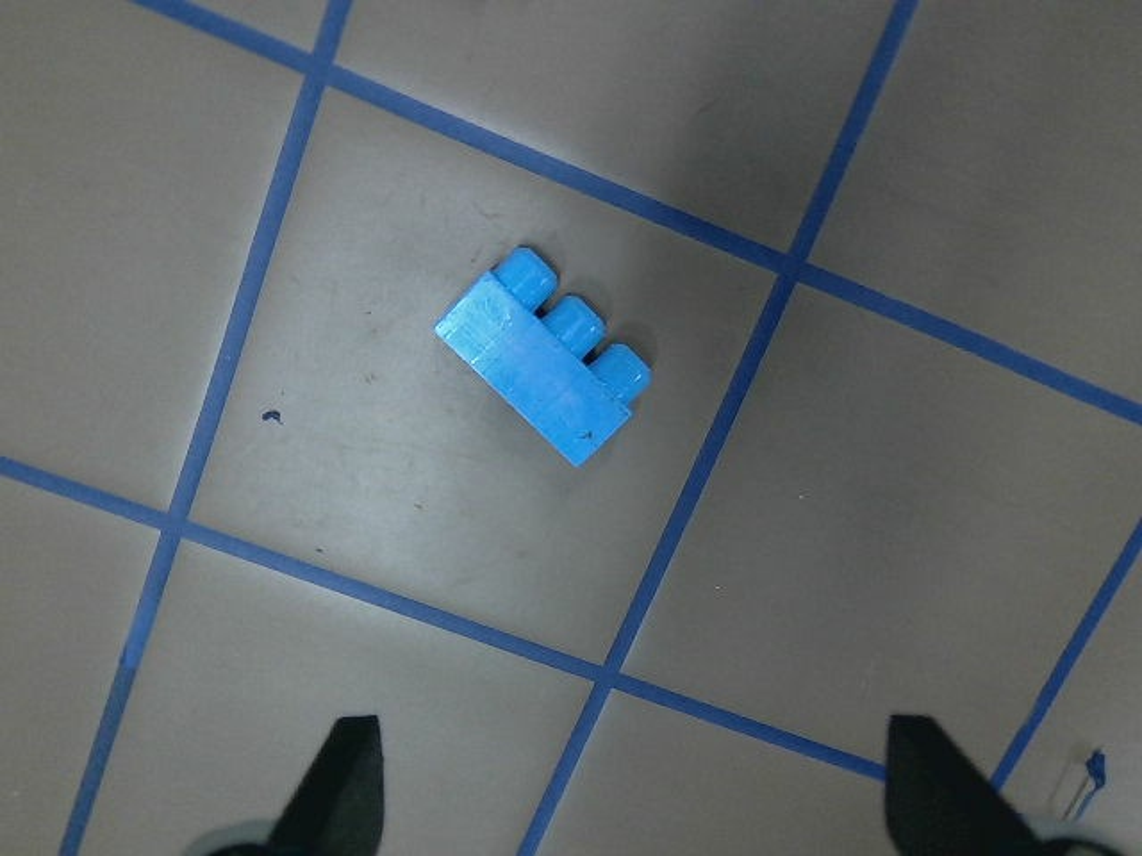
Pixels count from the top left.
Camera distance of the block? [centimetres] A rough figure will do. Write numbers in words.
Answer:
Thirty-eight centimetres.
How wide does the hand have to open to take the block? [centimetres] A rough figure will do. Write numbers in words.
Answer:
Six centimetres.
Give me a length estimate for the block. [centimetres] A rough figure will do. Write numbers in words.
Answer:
Nine centimetres.
